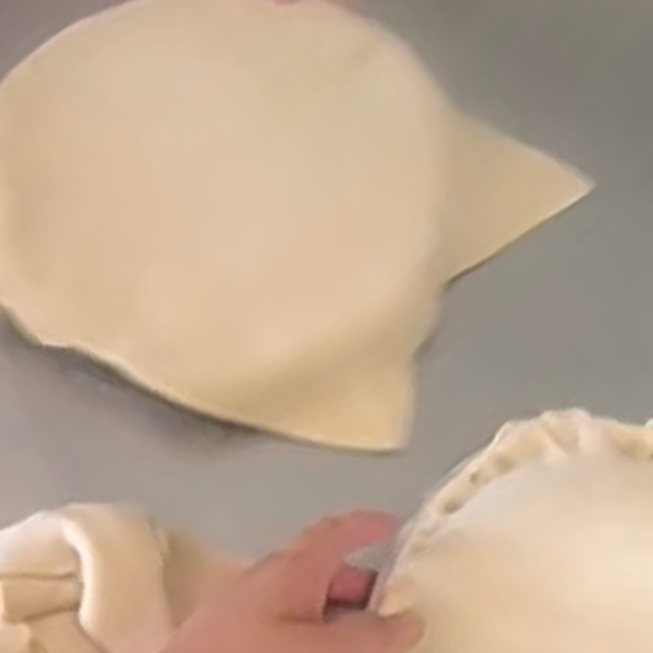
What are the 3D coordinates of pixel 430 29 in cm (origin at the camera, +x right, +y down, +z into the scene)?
(5.3, -15.2, 65.0)

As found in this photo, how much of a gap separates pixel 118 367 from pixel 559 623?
20.2 cm

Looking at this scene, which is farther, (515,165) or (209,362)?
(515,165)

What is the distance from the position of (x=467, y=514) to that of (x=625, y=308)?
153 mm

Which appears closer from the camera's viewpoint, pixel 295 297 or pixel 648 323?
pixel 295 297

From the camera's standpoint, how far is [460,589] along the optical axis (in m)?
0.468

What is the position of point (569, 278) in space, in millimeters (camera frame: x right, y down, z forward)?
(113, -22, 593)

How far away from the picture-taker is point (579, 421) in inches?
20.31

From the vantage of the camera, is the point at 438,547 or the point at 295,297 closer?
the point at 438,547

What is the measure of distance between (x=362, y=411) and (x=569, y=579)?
0.372 ft

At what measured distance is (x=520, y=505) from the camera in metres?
0.491

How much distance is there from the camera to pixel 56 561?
45.6cm

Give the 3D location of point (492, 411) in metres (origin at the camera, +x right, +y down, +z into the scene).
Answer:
(0.071, 0.037, 0.549)

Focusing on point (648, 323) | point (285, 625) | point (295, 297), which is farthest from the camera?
point (648, 323)

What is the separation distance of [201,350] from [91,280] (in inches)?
2.25

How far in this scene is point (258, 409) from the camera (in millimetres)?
522

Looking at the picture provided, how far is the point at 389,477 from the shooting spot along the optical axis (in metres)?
0.528

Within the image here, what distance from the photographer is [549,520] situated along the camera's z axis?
19.03 inches

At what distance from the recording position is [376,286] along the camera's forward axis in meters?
0.549

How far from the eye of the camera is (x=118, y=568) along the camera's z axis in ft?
1.491

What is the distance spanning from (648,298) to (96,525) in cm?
28.4

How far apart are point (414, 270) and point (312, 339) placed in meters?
0.062

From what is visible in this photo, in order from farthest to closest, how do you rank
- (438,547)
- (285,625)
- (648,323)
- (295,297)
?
(648,323) > (295,297) > (438,547) > (285,625)
